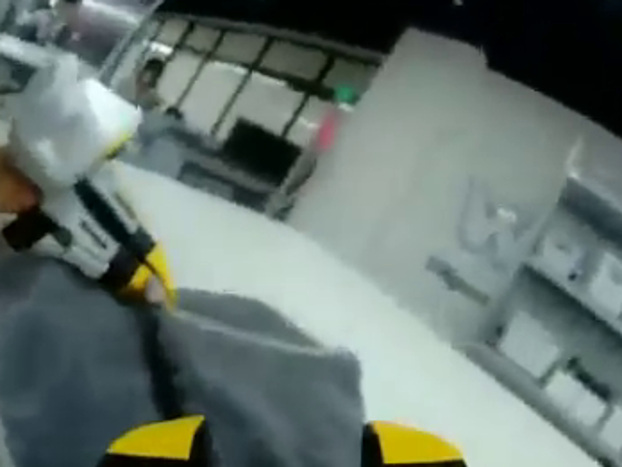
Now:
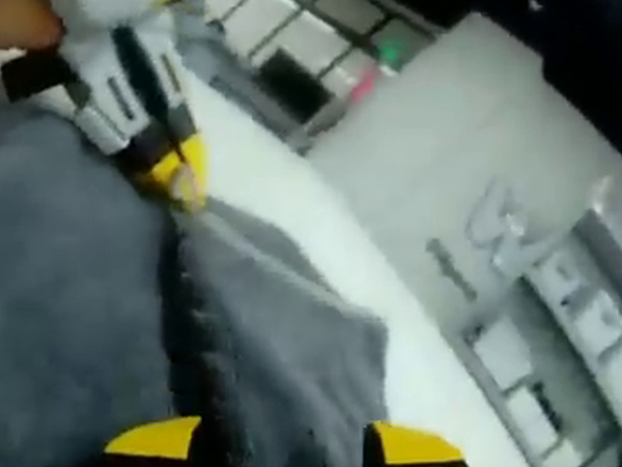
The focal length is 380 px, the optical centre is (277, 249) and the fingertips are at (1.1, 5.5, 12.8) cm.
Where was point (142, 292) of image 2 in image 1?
[137, 371]
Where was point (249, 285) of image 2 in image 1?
[213, 351]
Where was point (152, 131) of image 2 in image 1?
[123, 253]
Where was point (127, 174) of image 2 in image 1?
[112, 291]
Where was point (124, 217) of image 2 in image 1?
[117, 324]
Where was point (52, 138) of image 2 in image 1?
[53, 276]
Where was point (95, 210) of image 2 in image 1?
[96, 324]
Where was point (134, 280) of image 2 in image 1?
[131, 364]
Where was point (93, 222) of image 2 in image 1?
[96, 333]
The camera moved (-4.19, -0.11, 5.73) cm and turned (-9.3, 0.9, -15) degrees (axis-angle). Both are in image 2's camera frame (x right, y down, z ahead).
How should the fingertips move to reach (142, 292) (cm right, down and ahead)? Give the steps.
Same point in image 1: (137, 371)
Lens distortion: too large to triangulate
Depth ≈ 14.6 cm
Right of the camera ≈ -5.5 cm
Down from the camera ≈ 1.7 cm
Offset = (right, down, depth) - fingertips = (-5.5, 1.7, 14.6) - (1.1, 5.5, 12.8) = (-6.6, -3.8, 1.8) cm
Between the fingers? no
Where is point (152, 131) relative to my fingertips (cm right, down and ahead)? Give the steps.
Same point in image 1: (123, 253)
Lens distortion: too large to triangulate
Depth ≈ 18.4 cm
Right of the camera ≈ -6.5 cm
Down from the camera ≈ -6.2 cm
Offset = (right, down, depth) - fingertips = (-6.5, -6.2, 18.4) - (1.1, 5.5, 12.8) = (-7.6, -11.7, 5.6) cm
Between the fingers? no
